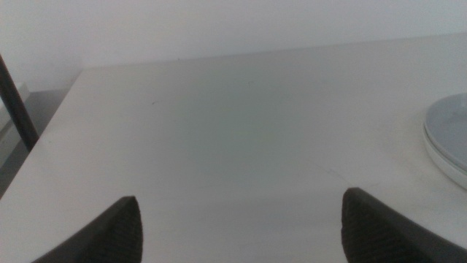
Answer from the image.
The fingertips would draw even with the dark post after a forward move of 12 inches.
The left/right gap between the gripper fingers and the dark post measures 11 inches left.
